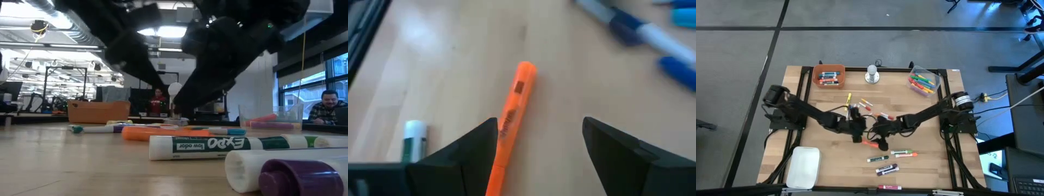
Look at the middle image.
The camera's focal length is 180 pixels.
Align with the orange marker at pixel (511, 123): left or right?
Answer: Looks like left.
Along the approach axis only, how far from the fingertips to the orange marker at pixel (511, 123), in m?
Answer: Approx. 0.033m.
